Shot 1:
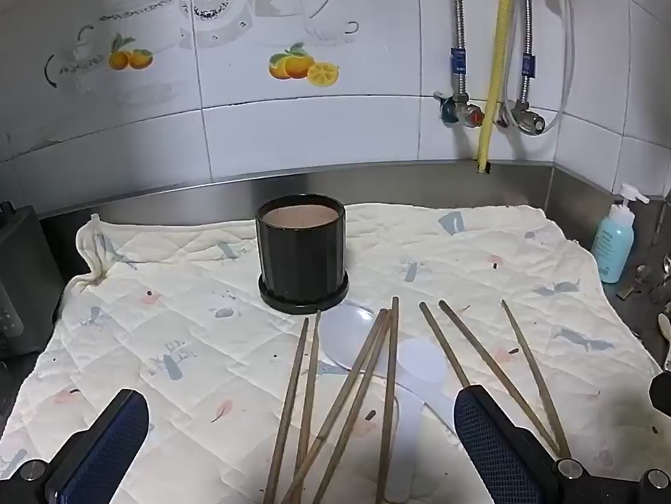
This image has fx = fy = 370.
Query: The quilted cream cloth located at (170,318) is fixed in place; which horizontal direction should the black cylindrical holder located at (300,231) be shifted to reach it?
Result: Left
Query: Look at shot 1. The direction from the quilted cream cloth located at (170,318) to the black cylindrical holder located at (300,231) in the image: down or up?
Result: Up
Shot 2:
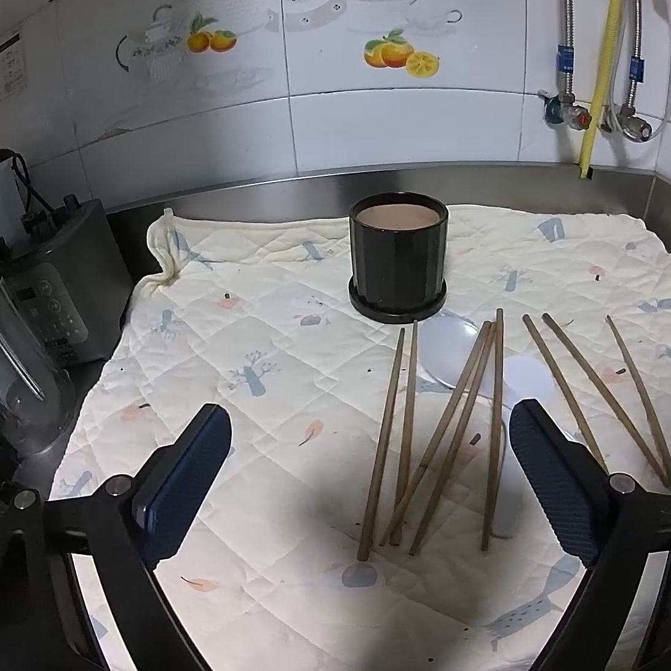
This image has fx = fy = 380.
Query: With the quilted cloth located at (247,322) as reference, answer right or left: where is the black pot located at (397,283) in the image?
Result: Right
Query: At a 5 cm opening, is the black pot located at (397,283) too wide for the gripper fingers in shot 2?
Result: Yes
